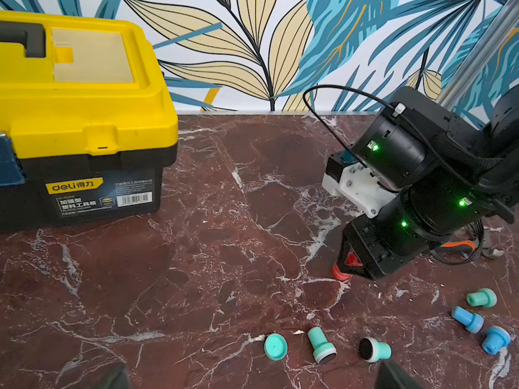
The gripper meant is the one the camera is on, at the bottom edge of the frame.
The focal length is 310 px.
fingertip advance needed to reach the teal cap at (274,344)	188 millimeters
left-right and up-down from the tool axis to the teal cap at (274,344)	Right: 24 millimeters and down: 214 millimeters
